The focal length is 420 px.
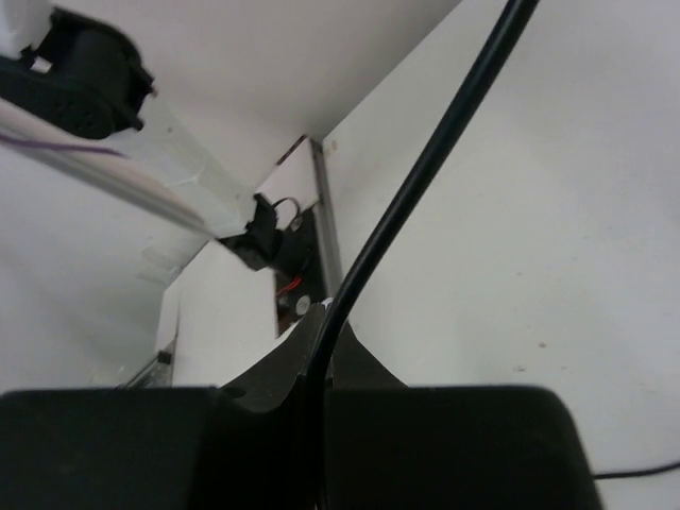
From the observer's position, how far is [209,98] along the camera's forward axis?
2.501 ft

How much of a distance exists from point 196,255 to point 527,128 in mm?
883

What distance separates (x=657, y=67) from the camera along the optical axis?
1.179 feet

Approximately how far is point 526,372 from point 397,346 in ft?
0.48

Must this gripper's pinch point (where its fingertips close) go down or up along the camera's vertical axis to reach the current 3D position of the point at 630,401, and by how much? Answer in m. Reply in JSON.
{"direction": "down", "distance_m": 0.078}

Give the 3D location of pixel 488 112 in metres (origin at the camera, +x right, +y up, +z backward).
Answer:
(0.172, 0.172, -0.493)

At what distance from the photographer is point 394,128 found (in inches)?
24.62

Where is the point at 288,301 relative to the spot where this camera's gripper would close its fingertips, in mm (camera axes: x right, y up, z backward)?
(-77, -47, -494)

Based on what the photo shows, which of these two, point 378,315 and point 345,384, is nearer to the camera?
point 345,384

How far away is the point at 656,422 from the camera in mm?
268

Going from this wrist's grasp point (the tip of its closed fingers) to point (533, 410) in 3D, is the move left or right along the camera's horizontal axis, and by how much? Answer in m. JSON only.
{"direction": "right", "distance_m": 0.020}

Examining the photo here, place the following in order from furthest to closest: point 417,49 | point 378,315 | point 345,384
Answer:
1. point 417,49
2. point 378,315
3. point 345,384

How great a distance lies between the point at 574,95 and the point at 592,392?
28.5cm

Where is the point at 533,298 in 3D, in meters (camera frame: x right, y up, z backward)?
(0.166, -0.035, -0.363)

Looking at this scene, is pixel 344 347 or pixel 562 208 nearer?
pixel 344 347

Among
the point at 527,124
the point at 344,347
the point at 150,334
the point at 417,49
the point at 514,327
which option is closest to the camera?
the point at 344,347

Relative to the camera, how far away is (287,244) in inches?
24.32

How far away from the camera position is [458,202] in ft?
1.55

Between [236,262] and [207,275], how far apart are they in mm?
132

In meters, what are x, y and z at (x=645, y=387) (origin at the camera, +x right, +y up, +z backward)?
(0.204, -0.087, -0.280)

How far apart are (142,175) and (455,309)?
696mm

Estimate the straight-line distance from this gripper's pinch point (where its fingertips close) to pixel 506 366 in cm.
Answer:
26.5

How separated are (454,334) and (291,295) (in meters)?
0.30

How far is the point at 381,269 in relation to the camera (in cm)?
52.5

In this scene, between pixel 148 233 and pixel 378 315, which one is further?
pixel 148 233

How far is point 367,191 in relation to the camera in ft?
2.01

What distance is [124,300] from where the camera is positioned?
1193mm
